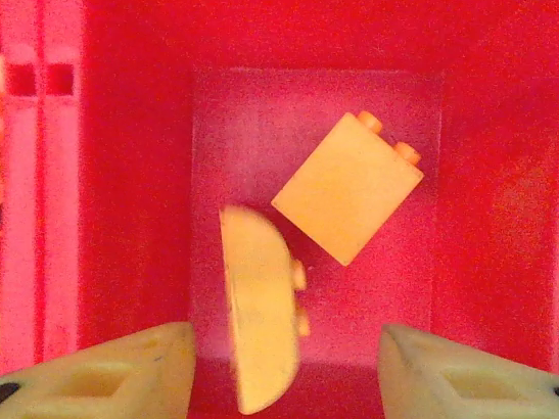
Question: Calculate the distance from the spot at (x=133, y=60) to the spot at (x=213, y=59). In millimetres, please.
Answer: 45 mm

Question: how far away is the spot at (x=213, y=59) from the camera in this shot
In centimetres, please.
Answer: 14.8 cm

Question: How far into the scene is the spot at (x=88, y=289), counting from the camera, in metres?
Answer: 0.093 m

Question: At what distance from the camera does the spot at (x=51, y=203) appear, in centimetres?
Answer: 8.9 cm

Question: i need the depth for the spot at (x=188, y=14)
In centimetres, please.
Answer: 11.0 cm

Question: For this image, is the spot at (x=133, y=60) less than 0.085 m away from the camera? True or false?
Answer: False

